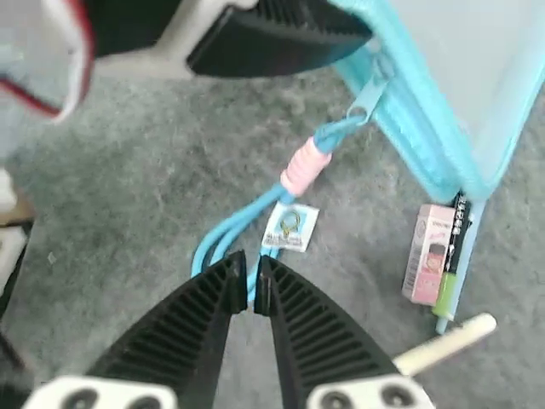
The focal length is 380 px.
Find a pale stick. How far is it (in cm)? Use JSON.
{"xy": [451, 336], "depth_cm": 24.0}
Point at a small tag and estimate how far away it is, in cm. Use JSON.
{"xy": [291, 228], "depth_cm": 23.4}
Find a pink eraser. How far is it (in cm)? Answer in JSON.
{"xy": [430, 250], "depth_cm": 22.8}
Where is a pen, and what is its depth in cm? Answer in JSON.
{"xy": [453, 265], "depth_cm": 23.0}
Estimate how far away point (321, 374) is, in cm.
8.3
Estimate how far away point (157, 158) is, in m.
0.225
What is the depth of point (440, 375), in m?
0.246
